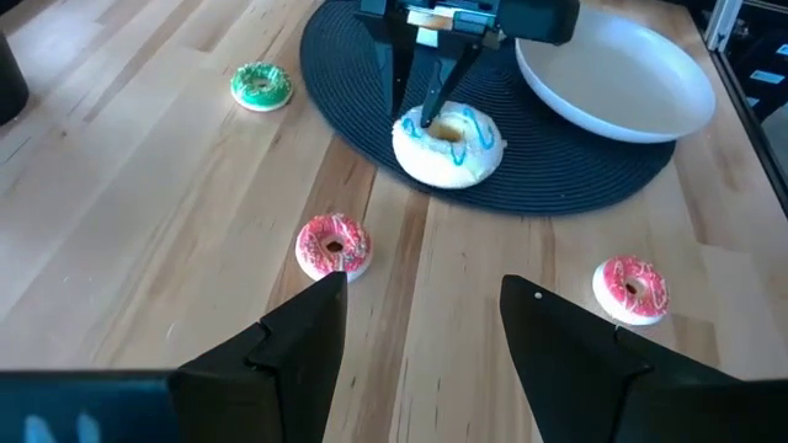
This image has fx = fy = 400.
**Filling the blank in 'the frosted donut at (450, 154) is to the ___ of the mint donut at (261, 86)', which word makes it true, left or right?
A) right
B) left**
A

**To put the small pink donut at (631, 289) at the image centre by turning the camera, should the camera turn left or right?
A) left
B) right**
B

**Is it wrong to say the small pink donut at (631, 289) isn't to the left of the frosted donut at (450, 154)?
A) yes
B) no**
B

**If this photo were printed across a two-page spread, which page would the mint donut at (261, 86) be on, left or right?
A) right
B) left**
B

